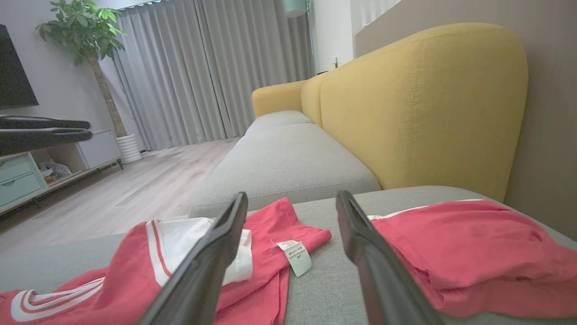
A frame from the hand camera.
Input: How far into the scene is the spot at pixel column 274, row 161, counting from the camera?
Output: Seen from the camera, the spot at pixel column 274, row 161 lies at a depth of 75.6 cm.
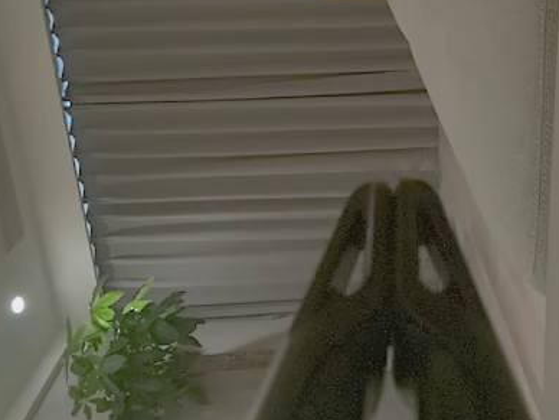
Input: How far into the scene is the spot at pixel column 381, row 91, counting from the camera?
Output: Seen from the camera, the spot at pixel column 381, row 91 lies at a depth of 377.8 cm.
